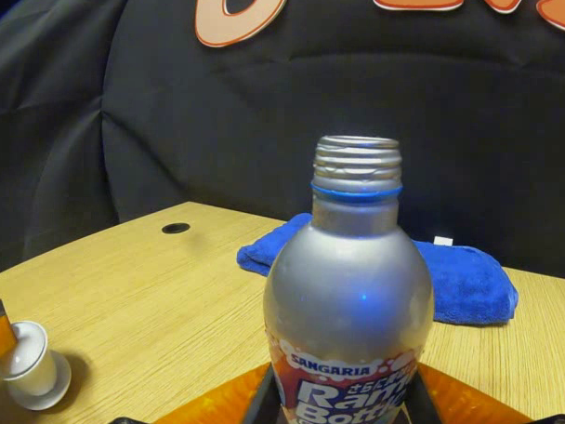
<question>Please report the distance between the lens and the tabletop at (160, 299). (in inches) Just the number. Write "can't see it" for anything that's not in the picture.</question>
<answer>11.2</answer>
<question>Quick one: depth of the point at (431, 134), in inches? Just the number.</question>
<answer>11.9</answer>
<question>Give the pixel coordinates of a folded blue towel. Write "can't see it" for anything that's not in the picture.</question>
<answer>(476, 285)</answer>
